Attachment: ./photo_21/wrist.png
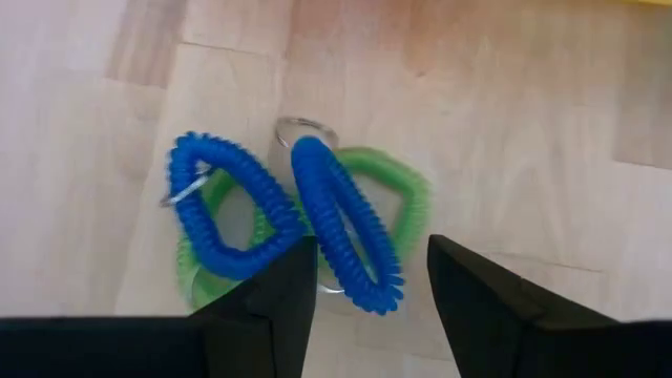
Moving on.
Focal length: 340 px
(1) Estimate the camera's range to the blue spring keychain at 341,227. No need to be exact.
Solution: It's roughly 114 mm from the lens.
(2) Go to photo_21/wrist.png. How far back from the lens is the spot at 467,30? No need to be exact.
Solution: About 141 mm from the camera.
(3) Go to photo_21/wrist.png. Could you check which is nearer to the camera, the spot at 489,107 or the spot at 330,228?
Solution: The spot at 330,228 is nearer.
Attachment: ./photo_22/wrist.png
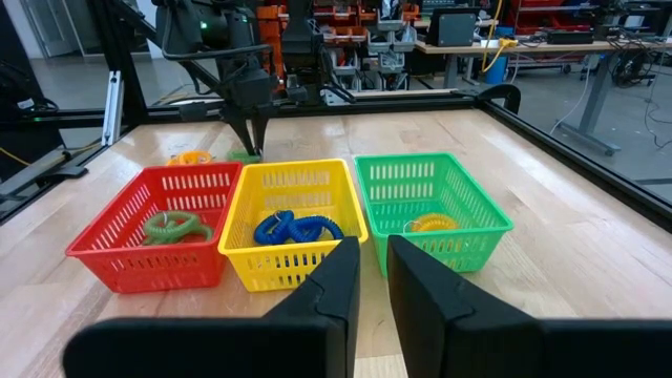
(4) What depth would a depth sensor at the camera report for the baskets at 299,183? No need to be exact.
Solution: Approximately 377 mm.
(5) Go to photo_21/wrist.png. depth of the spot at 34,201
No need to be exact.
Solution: Maybe 130 mm.
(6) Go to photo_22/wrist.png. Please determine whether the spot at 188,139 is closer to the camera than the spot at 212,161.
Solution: no
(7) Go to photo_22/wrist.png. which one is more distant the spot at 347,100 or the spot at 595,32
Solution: That's the spot at 595,32.
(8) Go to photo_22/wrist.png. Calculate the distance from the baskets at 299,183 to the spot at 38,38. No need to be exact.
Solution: Roughly 5612 mm in a straight line.
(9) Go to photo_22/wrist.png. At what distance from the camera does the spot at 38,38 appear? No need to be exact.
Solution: Estimated at 4176 mm.
